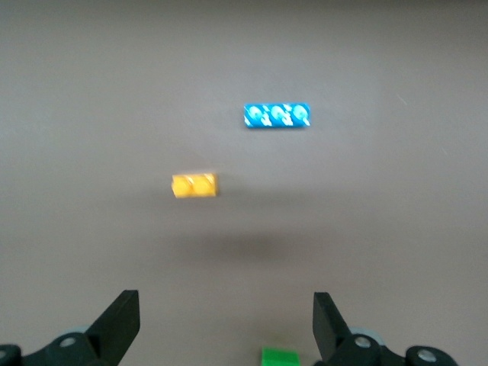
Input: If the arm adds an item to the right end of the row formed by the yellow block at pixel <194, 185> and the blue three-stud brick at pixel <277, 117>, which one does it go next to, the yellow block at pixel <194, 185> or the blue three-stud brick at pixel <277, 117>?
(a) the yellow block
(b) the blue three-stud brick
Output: (b) the blue three-stud brick
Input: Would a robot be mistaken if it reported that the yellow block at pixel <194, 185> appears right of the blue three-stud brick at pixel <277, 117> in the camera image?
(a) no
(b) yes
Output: (b) yes
